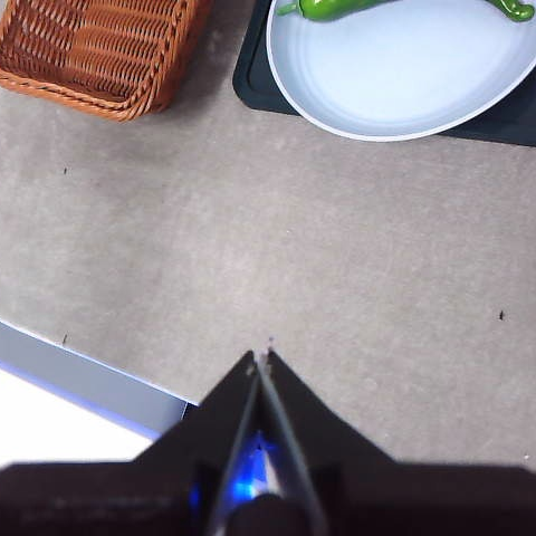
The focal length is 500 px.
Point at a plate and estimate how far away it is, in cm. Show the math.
Position in the image: (401, 69)
Edges: (271, 70), (530, 70)
Apparent size = 530 - 271 = 259 px
Actual size ~ 17.4 cm
Distance from the camera = focal length * actual size / apparent size = 500 * 17.4 / 259 = 33.6 cm
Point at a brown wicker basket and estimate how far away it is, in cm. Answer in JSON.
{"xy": [108, 58], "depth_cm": 47.4}
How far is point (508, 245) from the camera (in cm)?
32.8
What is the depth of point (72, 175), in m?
0.477
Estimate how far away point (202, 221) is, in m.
0.416
